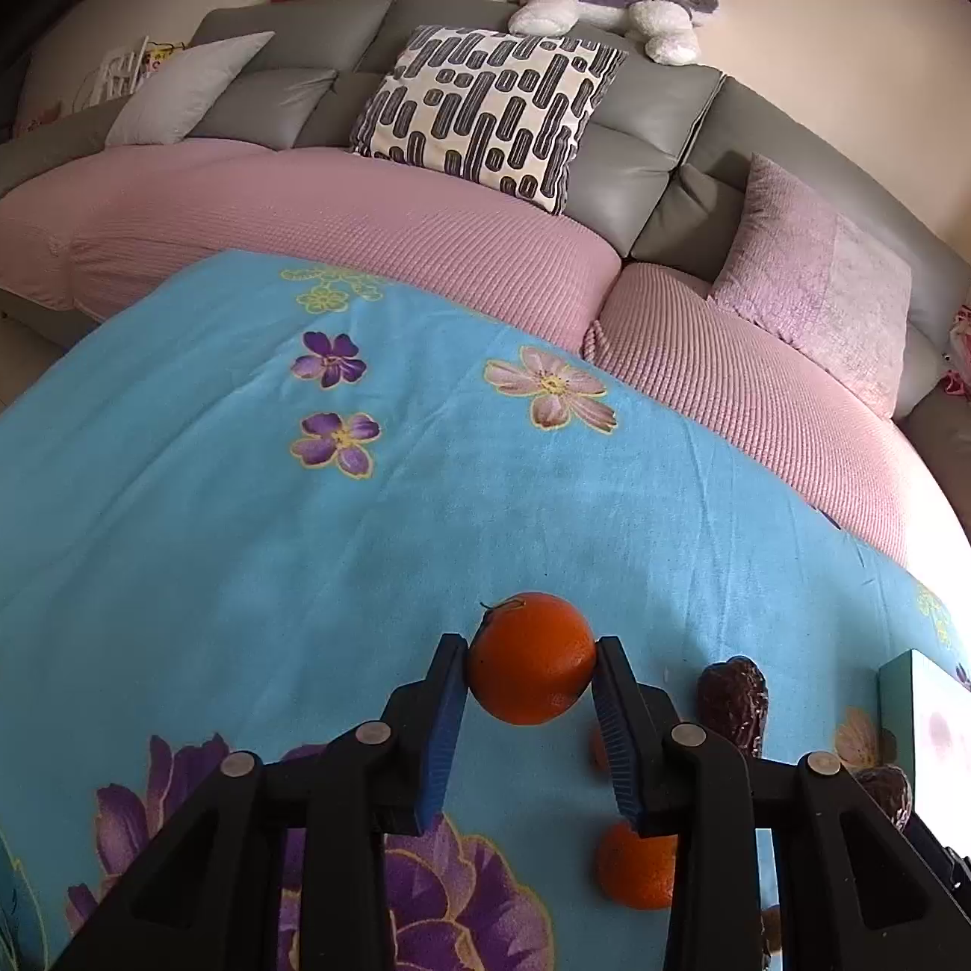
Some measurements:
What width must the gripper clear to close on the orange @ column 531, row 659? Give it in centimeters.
3.1
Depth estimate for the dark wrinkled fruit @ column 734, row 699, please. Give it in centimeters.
16.8
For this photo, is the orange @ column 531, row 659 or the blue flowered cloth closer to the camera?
orange
